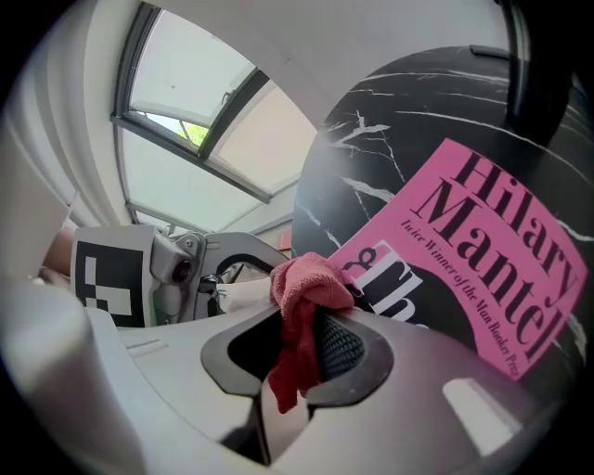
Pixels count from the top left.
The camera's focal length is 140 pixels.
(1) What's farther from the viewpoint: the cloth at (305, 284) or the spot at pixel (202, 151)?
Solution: The spot at pixel (202, 151), it's more distant.
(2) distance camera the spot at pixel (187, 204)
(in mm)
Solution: Somewhere near 1635 mm.
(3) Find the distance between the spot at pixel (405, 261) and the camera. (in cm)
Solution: The depth is 7.9 cm.
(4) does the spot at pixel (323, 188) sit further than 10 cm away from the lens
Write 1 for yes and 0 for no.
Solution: 1
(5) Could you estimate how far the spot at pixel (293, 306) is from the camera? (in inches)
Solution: It's roughly 3.4 in from the lens.
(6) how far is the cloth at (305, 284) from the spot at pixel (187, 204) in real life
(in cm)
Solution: I get 224.9 cm.
